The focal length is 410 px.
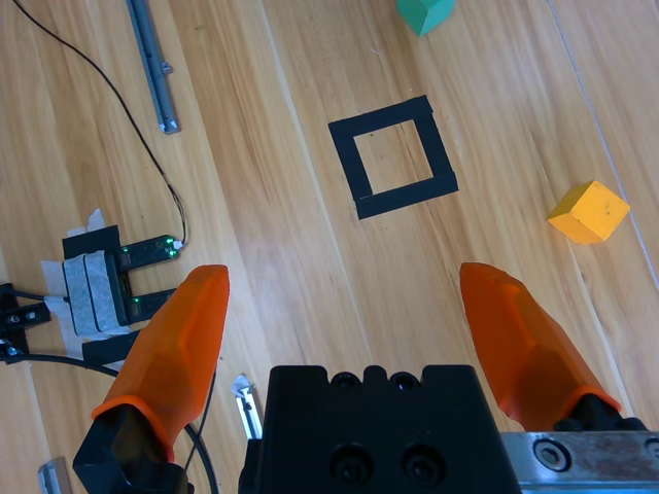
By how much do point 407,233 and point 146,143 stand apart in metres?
0.273

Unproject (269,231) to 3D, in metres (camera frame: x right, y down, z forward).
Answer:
(-0.058, -0.024, 0.393)

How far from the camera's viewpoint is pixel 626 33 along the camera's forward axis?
40.8 centimetres

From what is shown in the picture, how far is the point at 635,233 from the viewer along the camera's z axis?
390 mm

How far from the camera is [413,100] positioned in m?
0.404

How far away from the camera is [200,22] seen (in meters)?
0.411

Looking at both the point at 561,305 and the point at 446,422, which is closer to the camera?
the point at 446,422

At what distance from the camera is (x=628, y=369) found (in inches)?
14.89

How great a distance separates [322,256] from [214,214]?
11.3 cm

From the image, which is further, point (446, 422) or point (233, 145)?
point (233, 145)

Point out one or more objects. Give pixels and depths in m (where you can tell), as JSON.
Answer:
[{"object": "black tape square", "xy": [380, 114], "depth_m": 0.402}, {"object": "green cube", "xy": [423, 11]}, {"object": "metal strip", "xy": [150, 62], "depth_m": 0.393}, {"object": "yellow cube", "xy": [588, 211], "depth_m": 0.353}, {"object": "black cable", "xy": [136, 129]}]

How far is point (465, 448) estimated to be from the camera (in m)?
0.068

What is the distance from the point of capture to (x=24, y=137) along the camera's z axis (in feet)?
1.315

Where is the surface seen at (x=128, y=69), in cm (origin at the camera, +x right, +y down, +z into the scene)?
(-20.5, -19.0, 40.7)

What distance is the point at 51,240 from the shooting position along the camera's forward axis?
39.2 centimetres

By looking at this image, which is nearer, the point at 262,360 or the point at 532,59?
the point at 262,360

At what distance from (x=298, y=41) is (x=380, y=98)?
103 millimetres

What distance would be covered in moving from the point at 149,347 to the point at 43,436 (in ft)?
1.268
